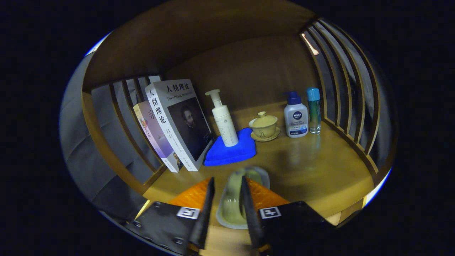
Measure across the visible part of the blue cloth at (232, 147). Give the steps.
Physical span: about 13.0 cm
Endpoints: (206, 156), (254, 141)
Apparent span = sqrt((254 - 206)^2 + (156 - 141)^2) = 50 px
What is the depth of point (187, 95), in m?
0.296
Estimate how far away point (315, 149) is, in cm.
21.3
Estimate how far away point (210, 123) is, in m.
0.413
